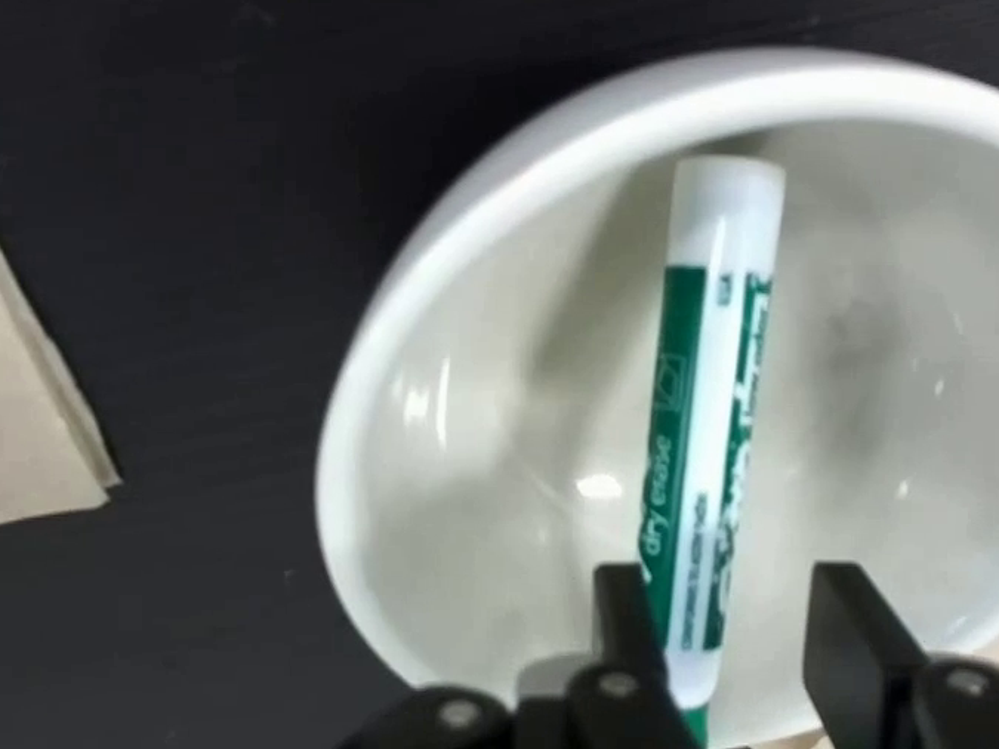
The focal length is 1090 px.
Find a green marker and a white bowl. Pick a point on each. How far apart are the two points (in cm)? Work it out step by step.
Green marker: at (708, 467), depth ≈ 17.0 cm
White bowl: at (831, 85), depth ≈ 11.6 cm
Gap in the image plane ≈ 3.8 cm
Depth gap = 17.0 - 11.6 = 5.4 cm
Distance = √(gap in the image plane² + depth gap²) = √(3.8² + 5.4²) = 6.6 cm
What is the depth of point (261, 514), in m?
0.232
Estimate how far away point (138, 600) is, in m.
0.243
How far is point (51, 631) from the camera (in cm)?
24.5
